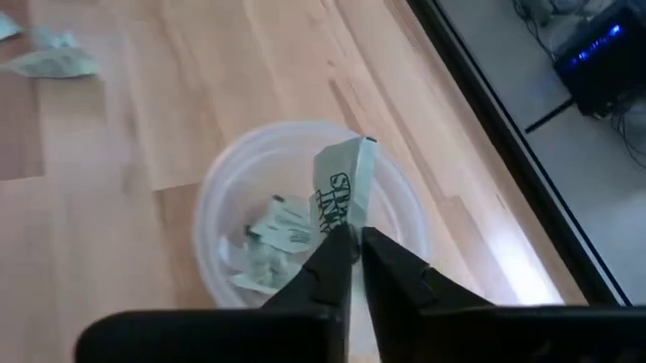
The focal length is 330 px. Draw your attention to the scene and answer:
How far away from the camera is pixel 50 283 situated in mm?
148

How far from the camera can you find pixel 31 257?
0.491 feet

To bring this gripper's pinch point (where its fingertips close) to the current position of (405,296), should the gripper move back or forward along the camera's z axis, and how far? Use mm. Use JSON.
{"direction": "back", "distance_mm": 47}

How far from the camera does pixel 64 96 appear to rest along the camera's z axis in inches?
7.43

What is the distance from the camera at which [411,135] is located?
0.28 m

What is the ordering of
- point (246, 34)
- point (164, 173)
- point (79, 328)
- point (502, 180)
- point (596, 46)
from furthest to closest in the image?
1. point (596, 46)
2. point (502, 180)
3. point (246, 34)
4. point (164, 173)
5. point (79, 328)

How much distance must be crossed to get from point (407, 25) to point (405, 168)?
194 mm

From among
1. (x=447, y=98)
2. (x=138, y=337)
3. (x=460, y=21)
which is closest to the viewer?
(x=138, y=337)

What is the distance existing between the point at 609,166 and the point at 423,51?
1.72m

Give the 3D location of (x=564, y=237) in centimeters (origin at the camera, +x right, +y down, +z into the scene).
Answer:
(19.9, 4.6, 27.1)

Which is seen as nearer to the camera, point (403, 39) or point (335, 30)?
point (335, 30)

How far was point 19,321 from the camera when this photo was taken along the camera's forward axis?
0.454 ft

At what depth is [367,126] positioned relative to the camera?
265 mm

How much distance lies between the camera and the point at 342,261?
7.9cm

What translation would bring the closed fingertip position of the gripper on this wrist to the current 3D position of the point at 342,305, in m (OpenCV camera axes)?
(-0.008, 0.005, -0.048)

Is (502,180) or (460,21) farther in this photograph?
(460,21)

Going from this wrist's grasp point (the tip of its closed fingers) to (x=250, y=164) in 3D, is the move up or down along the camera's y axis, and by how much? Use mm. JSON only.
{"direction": "up", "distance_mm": 27}

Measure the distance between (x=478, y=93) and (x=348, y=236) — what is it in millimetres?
289

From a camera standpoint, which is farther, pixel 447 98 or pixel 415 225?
pixel 447 98

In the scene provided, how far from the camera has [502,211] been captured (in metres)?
0.28

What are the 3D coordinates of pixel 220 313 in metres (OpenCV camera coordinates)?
(-0.012, 0.014, 0.036)

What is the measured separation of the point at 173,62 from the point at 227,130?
66 millimetres

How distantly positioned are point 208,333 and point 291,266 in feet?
0.45

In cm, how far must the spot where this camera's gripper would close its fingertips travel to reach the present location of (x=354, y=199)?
1.3

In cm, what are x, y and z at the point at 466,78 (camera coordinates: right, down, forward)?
(14.2, -10.8, 33.3)

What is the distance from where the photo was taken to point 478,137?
311 millimetres

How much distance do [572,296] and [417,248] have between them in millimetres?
177
